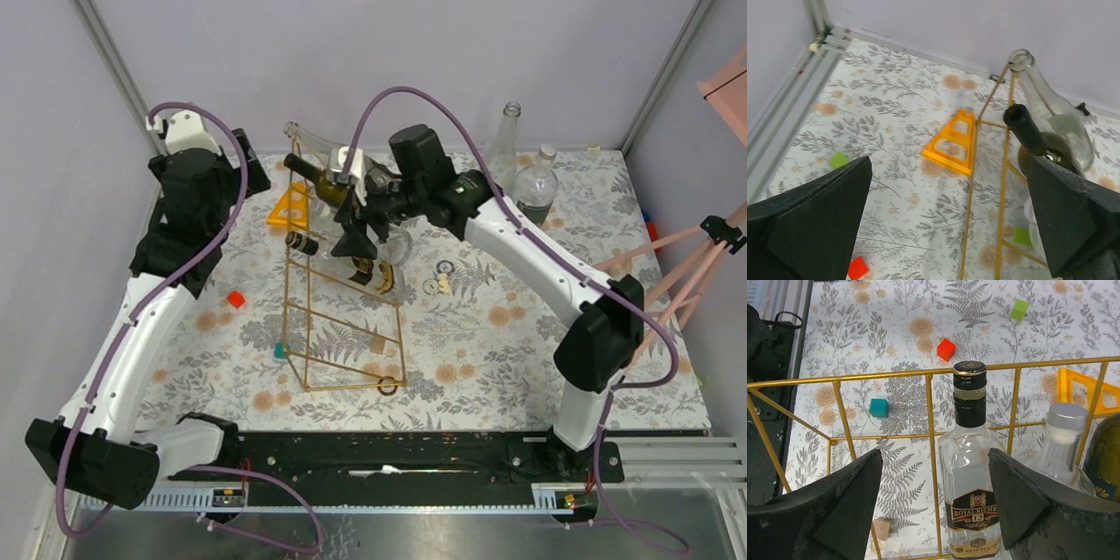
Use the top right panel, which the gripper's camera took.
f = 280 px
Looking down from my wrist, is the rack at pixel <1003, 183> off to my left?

No

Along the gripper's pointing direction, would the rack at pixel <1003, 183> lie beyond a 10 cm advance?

No

